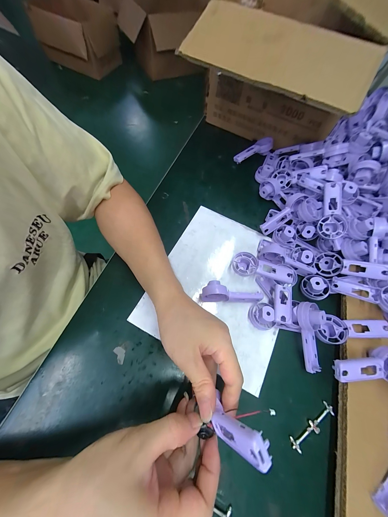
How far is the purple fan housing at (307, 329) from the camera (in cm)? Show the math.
Endpoints: (307, 301), (319, 371)
True size: about 10.0 cm
Size in the image = sqrt((319 - 307)^2 + (371 - 301)^2) = 71 px
Focal length: about 180 px
Depth = focal length * true size / size in the image = 180 * 10.0 / 71 = 25.4 cm
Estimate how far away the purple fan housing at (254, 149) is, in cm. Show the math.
Endpoints: (233, 160), (273, 142)
True size: about 9.8 cm
Size in the image = sqrt((273 - 233)^2 + (160 - 142)^2) = 44 px
Depth = focal length * true size / size in the image = 180 * 9.8 / 44 = 40.1 cm
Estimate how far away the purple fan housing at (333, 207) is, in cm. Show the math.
Endpoints: (332, 182), (332, 240)
True size: about 9.8 cm
Size in the image = 240 - 182 = 58 px
Depth = focal length * true size / size in the image = 180 * 9.8 / 58 = 30.4 cm
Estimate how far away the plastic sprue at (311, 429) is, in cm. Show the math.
Endpoints: (330, 405), (292, 449)
True size: about 7.5 cm
Size in the image = sqrt((330 - 292)^2 + (449 - 405)^2) = 58 px
Depth = focal length * true size / size in the image = 180 * 7.5 / 58 = 23.3 cm
